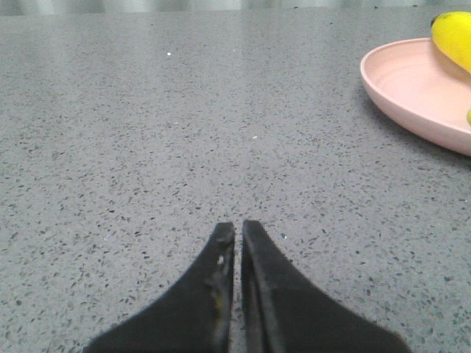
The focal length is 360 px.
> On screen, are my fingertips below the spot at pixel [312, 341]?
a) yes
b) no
b) no
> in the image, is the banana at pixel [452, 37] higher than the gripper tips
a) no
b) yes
b) yes
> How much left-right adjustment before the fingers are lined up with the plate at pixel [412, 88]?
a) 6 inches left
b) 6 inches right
b) 6 inches right
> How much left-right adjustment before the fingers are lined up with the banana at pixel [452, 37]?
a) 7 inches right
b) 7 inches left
a) 7 inches right
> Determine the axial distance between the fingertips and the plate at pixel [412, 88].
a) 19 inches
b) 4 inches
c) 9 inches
c) 9 inches
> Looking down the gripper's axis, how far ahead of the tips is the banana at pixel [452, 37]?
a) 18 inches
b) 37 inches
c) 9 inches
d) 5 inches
c) 9 inches
